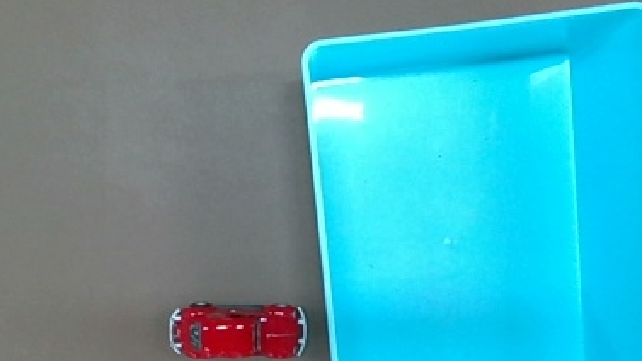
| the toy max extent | 5 in |
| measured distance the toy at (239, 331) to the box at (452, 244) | 8 in |
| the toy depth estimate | 21 in |
